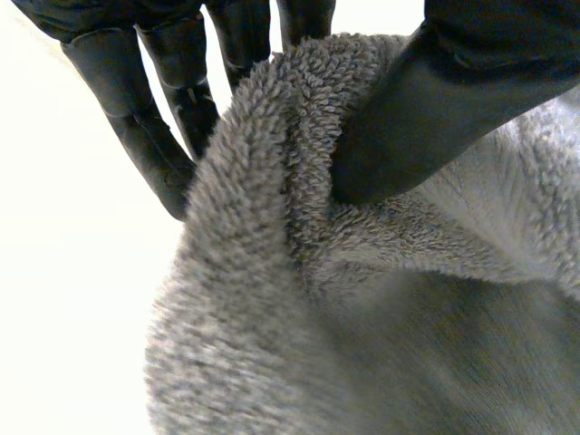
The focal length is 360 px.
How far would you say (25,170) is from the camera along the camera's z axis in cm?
53.0

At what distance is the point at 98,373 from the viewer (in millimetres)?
587

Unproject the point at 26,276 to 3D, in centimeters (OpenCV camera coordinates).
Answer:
(-40.1, 8.6, 53.6)

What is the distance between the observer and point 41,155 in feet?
1.767

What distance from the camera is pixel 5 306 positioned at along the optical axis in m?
0.524

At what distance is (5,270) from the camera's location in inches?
20.58

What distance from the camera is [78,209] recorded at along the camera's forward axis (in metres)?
0.566

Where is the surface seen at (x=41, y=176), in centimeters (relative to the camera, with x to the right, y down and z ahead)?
(-38.2, -6.8, 54.0)

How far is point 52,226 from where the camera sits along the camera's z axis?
54.9cm

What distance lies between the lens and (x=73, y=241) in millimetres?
564

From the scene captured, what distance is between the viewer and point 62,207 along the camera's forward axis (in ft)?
1.821

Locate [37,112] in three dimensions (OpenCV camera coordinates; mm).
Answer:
(-382, -162, 531)

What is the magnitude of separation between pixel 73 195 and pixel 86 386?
0.313 meters
